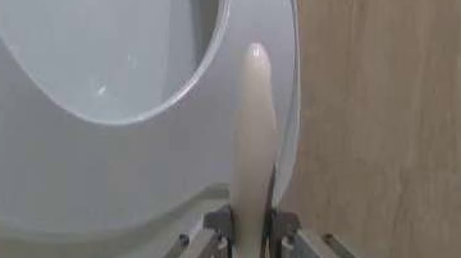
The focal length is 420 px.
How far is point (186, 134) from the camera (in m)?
0.31
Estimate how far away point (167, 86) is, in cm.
37.6
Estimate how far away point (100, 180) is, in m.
0.27
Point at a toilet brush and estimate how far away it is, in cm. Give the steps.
Pixel: (252, 139)
Edge pixels: (233, 155), (276, 159)
Span in pixels = √((276 - 233)² + (159 - 155)²) = 43 px
Physical span ≈ 2.0 cm
Distance = focal length · physical span / span in pixels = 420 · 2.0 / 43 = 19.5 cm
